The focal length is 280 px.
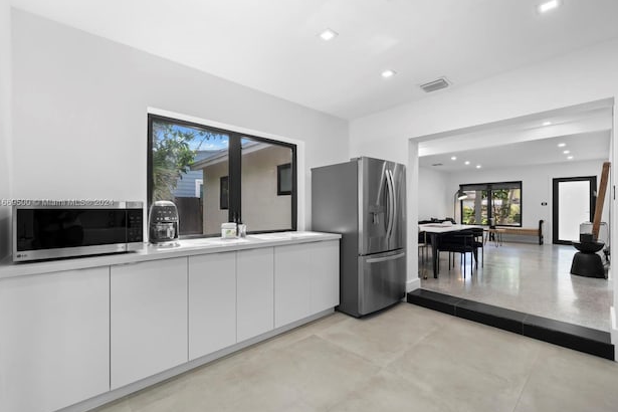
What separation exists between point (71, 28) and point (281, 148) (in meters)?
2.37

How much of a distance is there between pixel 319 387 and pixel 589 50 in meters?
3.62

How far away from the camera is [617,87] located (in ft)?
7.61

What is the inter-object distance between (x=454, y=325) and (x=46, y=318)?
345cm

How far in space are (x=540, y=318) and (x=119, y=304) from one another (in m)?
3.81

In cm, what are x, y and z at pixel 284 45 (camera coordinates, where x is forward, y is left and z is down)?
(239, 21, -140)

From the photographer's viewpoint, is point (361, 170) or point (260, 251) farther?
point (361, 170)

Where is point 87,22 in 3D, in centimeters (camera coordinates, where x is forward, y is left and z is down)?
(204, 166, -138)

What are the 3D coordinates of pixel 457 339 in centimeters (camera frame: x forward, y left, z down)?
(269, -143, 128)

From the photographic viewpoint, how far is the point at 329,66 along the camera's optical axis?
9.05ft

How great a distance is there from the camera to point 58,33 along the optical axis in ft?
6.66

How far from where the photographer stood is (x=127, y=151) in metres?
2.31

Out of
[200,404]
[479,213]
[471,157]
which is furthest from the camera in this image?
[479,213]

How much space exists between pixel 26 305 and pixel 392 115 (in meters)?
4.09

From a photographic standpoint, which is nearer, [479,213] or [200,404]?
[200,404]

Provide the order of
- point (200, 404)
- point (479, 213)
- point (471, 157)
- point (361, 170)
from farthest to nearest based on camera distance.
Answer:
1. point (479, 213)
2. point (471, 157)
3. point (361, 170)
4. point (200, 404)

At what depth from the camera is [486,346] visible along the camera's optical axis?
255 cm

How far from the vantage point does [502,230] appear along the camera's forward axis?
8.65 meters

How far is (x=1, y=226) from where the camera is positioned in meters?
1.69

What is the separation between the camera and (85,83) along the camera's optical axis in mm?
2123

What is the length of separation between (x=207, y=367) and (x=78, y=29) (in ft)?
9.33

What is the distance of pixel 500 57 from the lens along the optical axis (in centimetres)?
261

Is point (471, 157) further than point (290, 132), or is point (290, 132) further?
point (471, 157)
